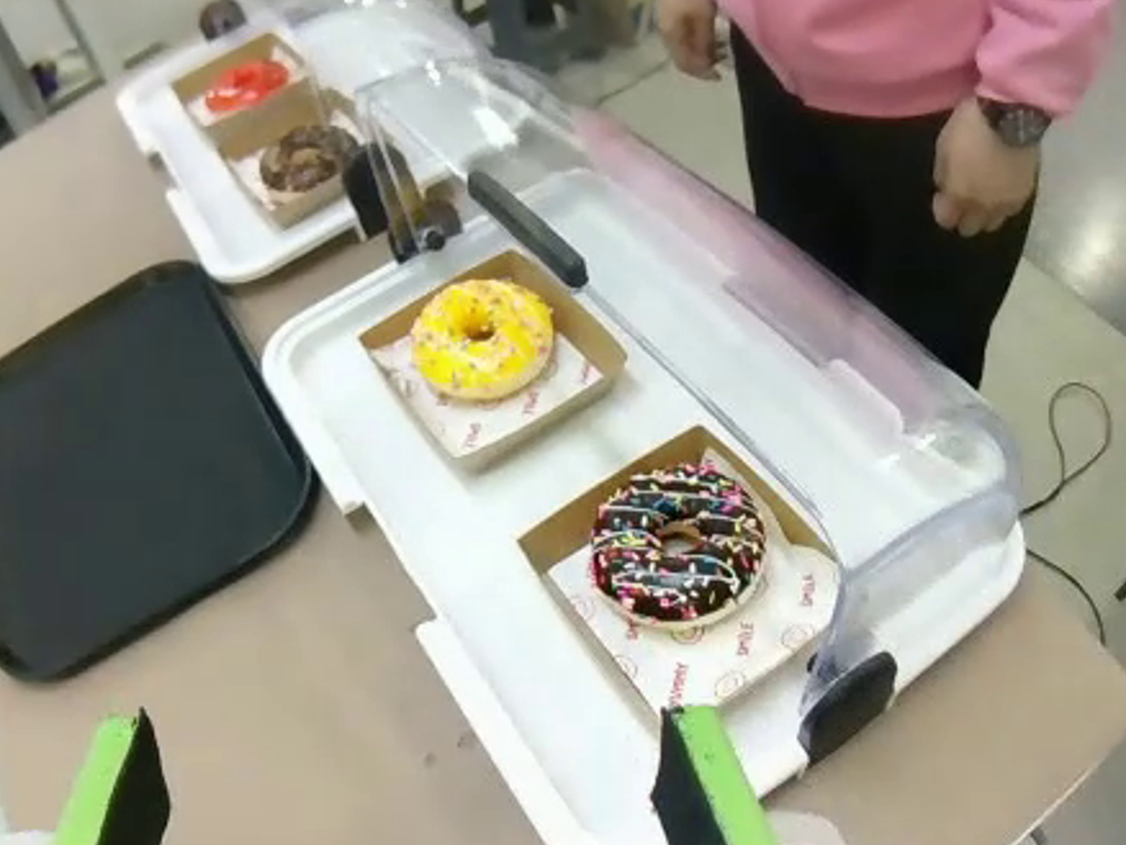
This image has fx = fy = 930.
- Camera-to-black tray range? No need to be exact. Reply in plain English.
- Depth: 66 centimeters.
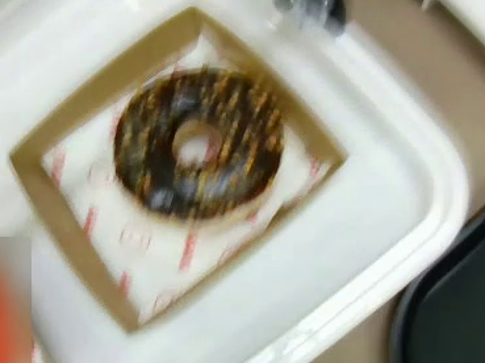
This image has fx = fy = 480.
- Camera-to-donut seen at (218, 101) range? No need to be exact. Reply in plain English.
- Depth: 24 centimeters.
